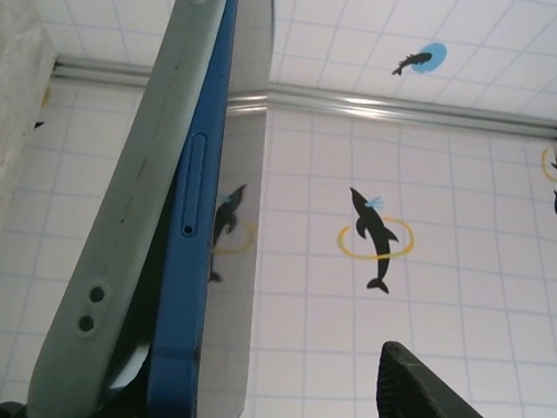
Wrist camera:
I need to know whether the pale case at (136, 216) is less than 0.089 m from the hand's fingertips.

yes

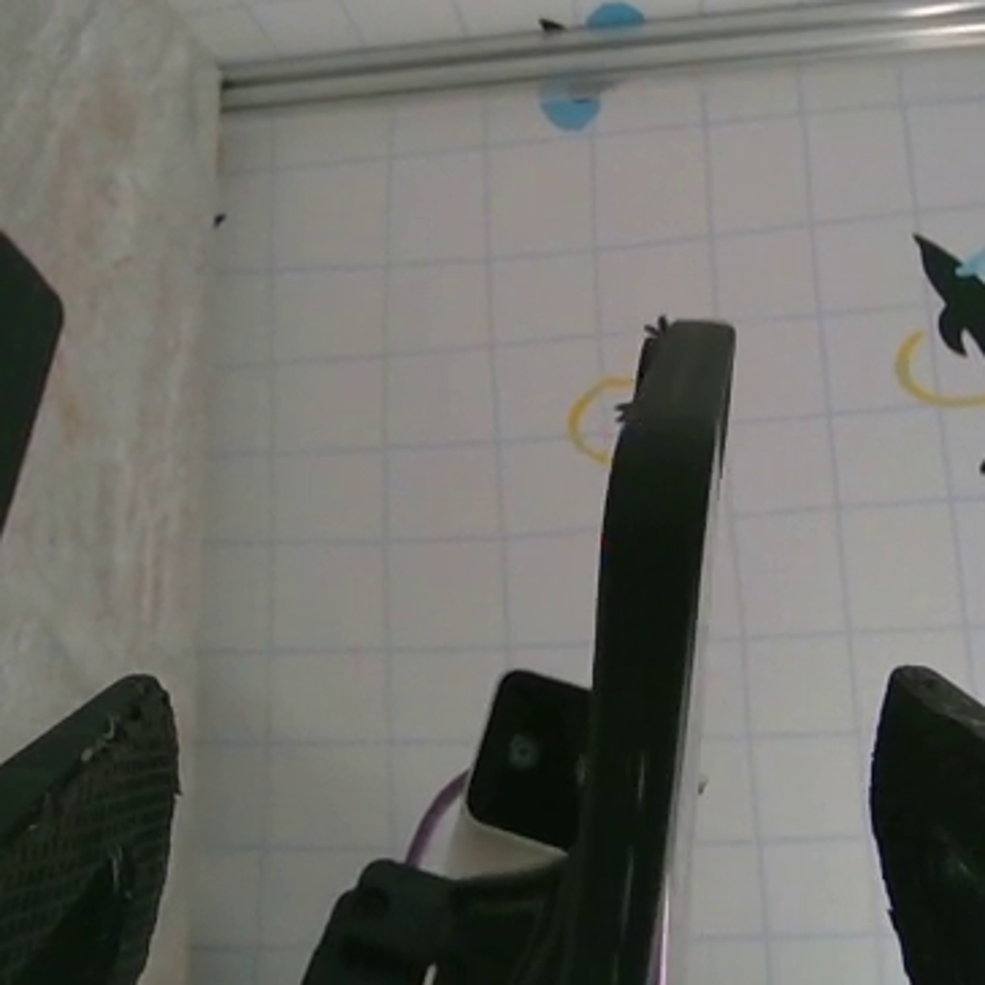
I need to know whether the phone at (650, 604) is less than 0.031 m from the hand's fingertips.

yes

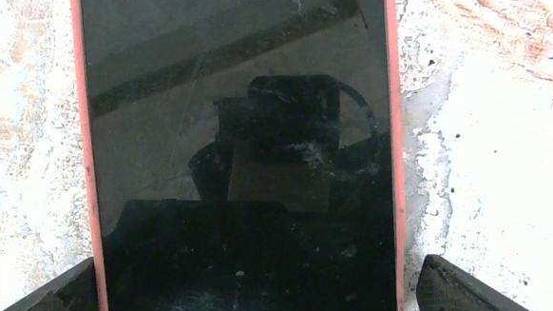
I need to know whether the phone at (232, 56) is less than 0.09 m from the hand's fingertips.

yes

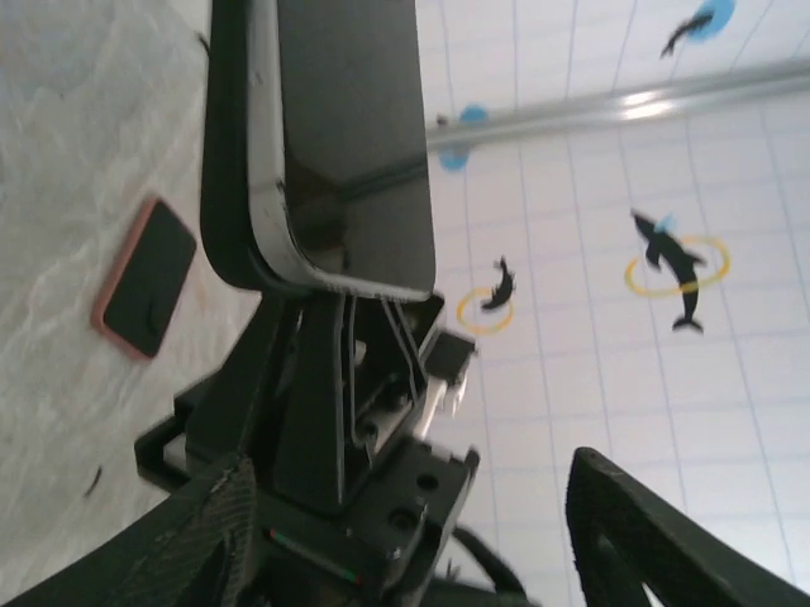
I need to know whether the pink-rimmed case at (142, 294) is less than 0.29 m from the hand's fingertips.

no

